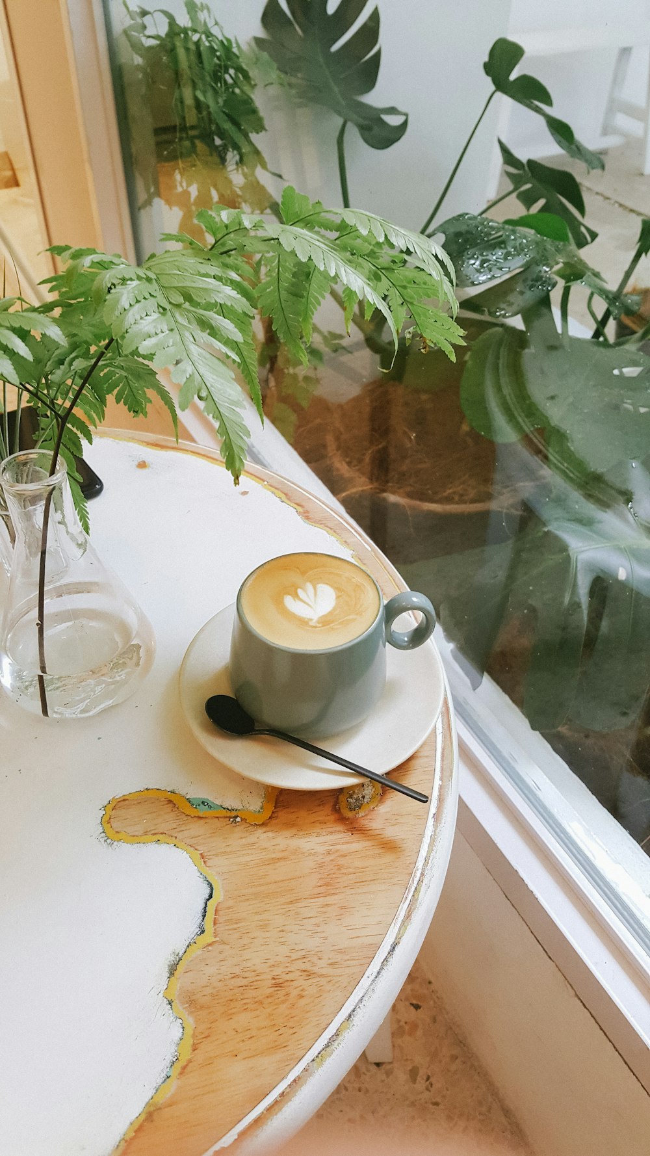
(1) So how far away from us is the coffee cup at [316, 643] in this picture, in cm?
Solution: I'd estimate 62.2 cm.
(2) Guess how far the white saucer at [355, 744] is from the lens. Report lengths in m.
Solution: I'd say 0.662 m.
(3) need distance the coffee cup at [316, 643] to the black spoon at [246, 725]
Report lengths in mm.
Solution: Just about 73 mm.
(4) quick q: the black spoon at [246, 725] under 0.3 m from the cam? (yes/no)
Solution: no
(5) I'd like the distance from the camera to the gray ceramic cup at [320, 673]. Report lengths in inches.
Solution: It's 24.4 in away.
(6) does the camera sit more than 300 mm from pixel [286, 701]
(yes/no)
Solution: yes
